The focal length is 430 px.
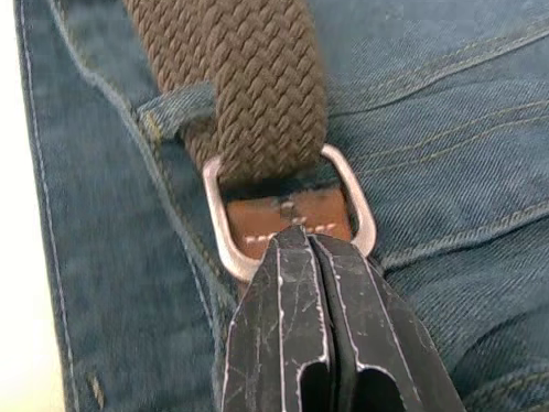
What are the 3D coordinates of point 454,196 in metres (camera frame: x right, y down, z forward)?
(0.052, -0.003, 0.125)

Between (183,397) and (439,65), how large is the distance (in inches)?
5.54

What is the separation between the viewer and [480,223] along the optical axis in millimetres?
119

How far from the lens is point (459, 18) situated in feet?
0.586

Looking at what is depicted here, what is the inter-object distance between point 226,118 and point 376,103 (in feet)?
0.225

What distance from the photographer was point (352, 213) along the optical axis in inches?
4.34

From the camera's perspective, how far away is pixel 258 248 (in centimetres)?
10.2

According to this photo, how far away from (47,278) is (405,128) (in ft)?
0.383

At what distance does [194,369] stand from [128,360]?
18 mm

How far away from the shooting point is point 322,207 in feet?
0.357

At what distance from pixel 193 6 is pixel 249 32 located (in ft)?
0.055

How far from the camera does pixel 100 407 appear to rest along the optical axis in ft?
0.335

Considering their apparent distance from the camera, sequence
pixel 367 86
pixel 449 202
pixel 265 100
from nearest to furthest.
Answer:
pixel 265 100 < pixel 449 202 < pixel 367 86

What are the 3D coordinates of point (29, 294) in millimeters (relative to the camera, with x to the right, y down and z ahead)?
(-69, 25, 123)

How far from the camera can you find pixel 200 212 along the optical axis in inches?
4.64

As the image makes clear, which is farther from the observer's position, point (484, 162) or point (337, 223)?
point (484, 162)

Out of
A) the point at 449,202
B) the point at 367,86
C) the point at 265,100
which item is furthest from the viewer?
the point at 367,86

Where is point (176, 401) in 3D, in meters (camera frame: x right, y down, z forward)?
(-0.022, 0.044, 0.099)

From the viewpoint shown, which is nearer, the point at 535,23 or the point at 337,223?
the point at 337,223

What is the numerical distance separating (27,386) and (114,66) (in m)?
0.101

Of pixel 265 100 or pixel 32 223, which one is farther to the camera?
pixel 32 223

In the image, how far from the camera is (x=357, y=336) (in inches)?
2.44

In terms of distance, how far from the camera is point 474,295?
0.343ft
